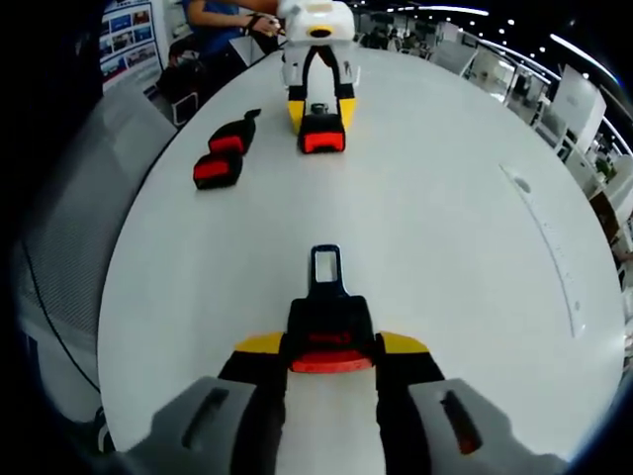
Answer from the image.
Let me know whether the spot at x=493, y=295 is farther from the camera than 2.3 inches.
yes
What's nearer the camera in this picture, the spot at x=213, y=342 or the spot at x=421, y=133?
the spot at x=213, y=342
What distance separates the spot at x=394, y=271 from the camera? Measure in inches. Round it.
6 inches
What is the distance between the camera and the spot at x=363, y=305? Measure in inches. Round it.
5 inches
How far would I have to move to get from the spot at x=381, y=238 to the spot at x=431, y=151 in a straight line? Measure in inches. Round it.
7 inches
